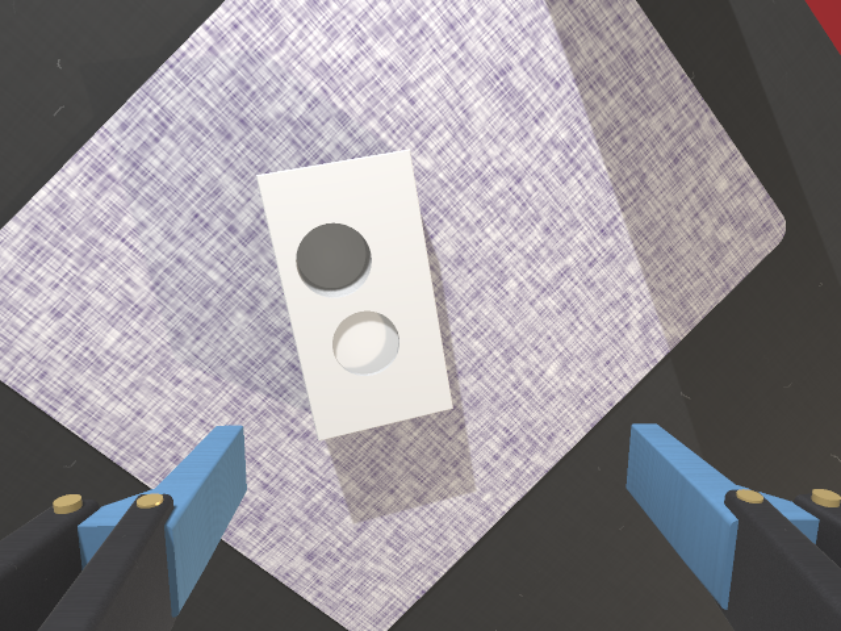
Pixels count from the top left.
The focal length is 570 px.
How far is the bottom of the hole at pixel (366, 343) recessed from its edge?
Around 0.003 meters
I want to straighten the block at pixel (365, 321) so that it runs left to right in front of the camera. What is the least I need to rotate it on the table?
Around 80°
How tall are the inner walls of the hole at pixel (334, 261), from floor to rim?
Around 0.028 meters
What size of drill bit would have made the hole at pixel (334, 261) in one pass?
Around 0.036 meters
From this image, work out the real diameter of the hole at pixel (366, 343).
Around 0.034 meters
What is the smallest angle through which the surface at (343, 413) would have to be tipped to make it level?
Around 0°
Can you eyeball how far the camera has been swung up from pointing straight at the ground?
Around 17°
